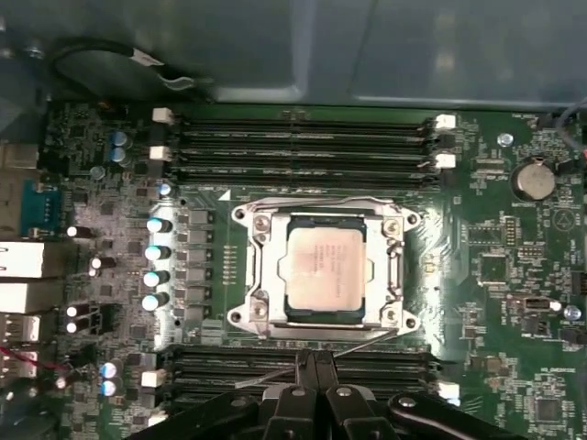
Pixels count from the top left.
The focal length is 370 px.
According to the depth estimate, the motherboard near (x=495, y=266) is 7.8 in from the camera.
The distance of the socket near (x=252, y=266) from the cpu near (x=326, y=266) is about 1.6 in.
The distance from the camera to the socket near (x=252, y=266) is 7.7 in.
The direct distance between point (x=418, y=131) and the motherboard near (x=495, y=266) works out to 3.3 in.
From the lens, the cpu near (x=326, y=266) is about 7.5 in away.
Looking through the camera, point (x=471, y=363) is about 7.6 in away.
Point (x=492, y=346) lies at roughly 7.7 in from the camera.
